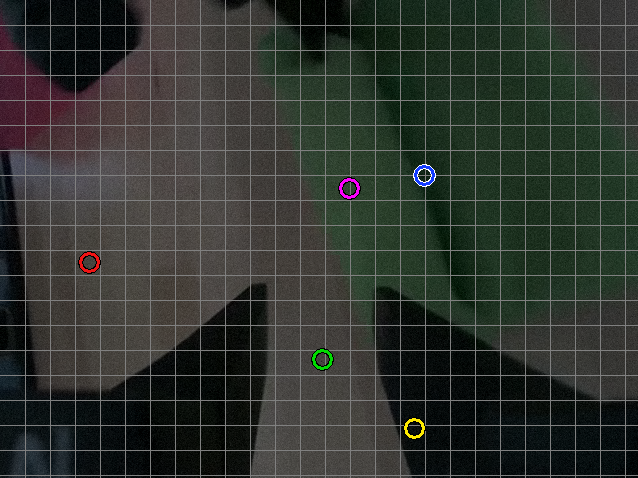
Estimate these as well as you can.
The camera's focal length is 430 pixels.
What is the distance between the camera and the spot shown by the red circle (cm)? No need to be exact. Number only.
32
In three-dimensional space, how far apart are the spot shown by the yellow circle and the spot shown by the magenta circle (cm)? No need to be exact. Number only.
11
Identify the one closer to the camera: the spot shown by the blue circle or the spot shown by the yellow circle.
spot shown by the yellow circle
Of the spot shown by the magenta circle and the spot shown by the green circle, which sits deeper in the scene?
spot shown by the green circle
